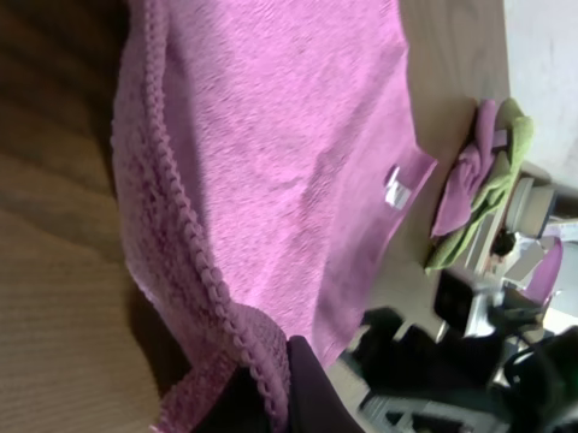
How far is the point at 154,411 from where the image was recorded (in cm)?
19.1

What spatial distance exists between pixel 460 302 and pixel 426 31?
21.3 cm

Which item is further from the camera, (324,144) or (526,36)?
(526,36)

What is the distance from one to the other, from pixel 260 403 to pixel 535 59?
2.505 ft

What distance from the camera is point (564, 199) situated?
1.376m

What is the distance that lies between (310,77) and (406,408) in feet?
0.662

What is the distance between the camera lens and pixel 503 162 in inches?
20.25

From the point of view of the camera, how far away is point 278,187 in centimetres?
20.5

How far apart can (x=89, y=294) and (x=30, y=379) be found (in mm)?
34

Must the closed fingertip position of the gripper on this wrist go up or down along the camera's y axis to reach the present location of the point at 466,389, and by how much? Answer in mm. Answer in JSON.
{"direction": "down", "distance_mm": 80}

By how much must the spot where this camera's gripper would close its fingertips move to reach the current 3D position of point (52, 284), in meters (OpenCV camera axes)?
(-0.075, -0.011, 0.031)

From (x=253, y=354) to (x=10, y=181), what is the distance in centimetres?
8.6

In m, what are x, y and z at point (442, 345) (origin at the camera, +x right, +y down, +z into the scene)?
(0.117, 0.099, 0.302)

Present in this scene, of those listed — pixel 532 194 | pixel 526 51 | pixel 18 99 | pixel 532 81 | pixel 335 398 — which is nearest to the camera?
pixel 335 398

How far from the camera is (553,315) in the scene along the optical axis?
2456mm

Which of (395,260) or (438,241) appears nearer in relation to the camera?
(395,260)

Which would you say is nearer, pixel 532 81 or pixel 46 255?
pixel 46 255

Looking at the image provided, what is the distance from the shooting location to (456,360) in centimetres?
29.0

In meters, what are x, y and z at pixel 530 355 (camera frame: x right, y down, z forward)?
(0.182, 0.105, 0.298)

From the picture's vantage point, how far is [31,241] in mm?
117

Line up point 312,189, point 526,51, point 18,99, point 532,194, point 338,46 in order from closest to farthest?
point 18,99 < point 338,46 < point 312,189 < point 526,51 < point 532,194

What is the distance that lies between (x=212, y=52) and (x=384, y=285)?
0.363 meters

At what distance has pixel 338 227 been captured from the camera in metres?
0.274

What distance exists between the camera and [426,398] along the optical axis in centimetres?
24.1

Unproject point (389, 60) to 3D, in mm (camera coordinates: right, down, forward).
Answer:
(65, -101, 256)

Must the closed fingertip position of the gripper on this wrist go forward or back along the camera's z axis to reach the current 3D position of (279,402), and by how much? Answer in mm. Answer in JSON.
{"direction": "back", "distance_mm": 30}

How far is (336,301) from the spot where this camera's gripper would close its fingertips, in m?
0.217
